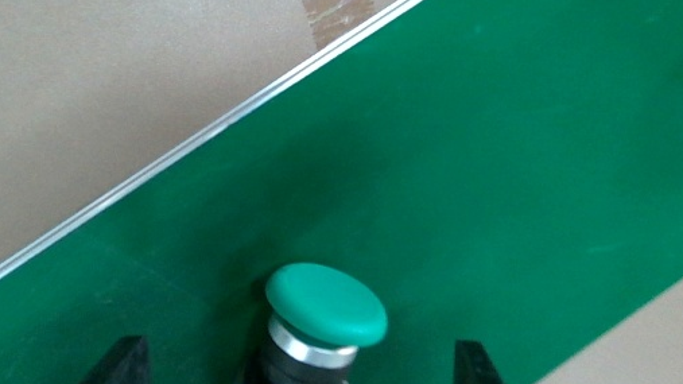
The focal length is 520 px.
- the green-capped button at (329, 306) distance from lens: 6 in.
